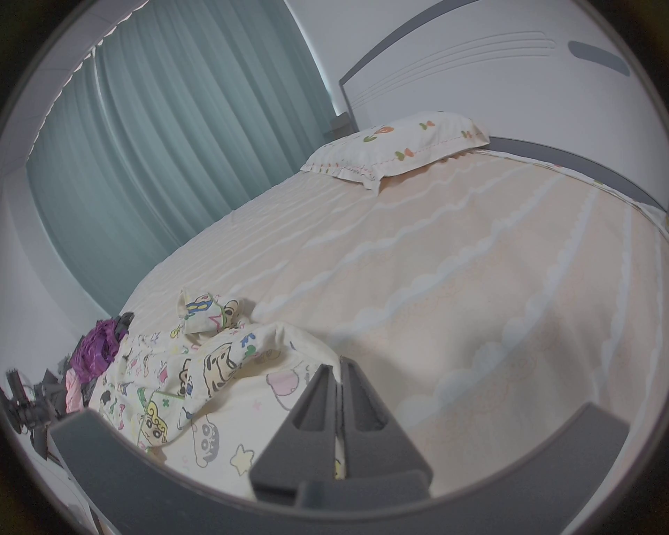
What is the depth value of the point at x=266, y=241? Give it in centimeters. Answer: around 35.2 cm
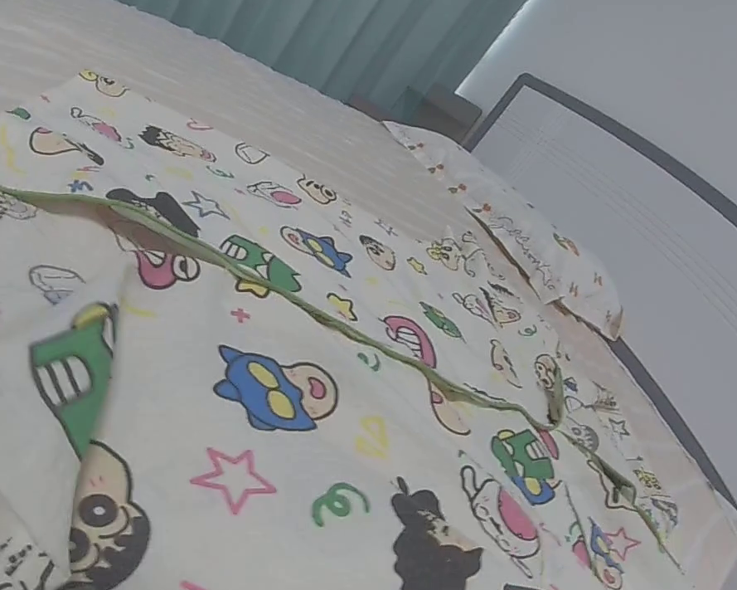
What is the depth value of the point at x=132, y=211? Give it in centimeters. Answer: around 18.0 cm
